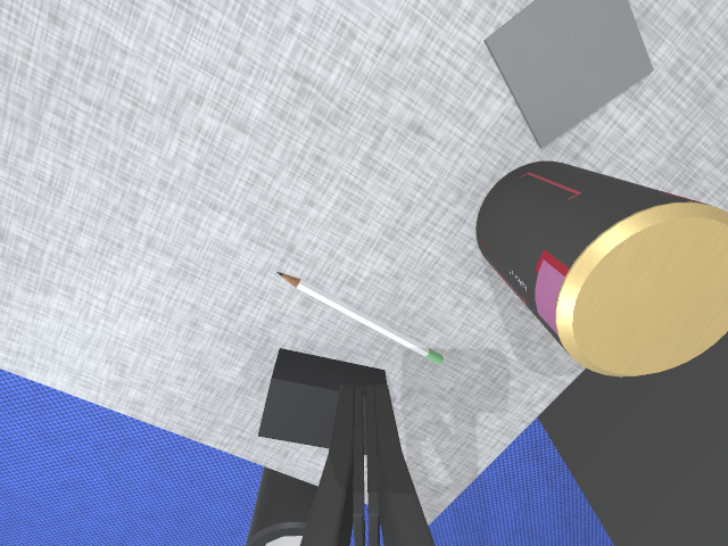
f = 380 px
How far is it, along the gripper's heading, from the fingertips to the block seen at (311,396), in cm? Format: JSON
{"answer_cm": 10.0}
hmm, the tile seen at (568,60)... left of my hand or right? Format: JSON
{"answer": "right"}
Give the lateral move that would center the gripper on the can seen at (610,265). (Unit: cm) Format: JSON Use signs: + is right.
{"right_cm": 8.7}
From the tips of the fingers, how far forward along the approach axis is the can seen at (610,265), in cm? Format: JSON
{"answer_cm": 3.3}
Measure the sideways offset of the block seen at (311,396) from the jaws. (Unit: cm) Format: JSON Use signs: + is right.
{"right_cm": -3.4}
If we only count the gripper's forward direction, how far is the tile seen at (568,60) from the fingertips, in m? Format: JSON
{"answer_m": 0.145}
